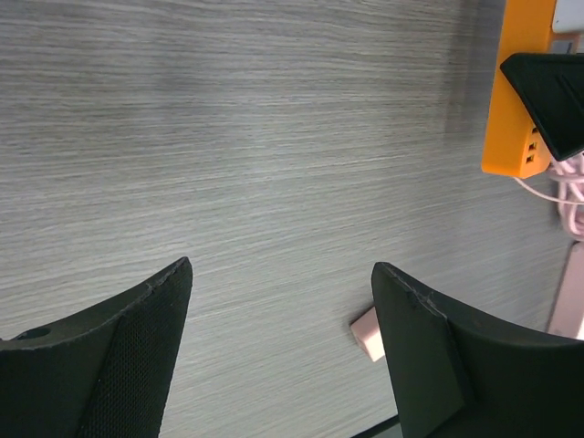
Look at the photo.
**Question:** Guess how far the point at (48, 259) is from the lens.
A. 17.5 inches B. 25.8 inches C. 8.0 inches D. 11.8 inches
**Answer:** C. 8.0 inches

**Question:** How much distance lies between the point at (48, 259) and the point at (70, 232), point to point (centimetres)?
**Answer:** 2.0 centimetres

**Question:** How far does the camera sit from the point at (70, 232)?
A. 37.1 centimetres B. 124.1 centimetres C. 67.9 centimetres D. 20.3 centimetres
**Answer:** D. 20.3 centimetres

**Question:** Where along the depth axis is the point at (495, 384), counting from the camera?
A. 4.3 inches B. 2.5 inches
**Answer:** B. 2.5 inches

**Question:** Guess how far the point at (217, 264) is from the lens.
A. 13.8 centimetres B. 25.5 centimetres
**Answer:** B. 25.5 centimetres

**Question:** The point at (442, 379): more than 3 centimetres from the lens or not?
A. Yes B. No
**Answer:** A. Yes

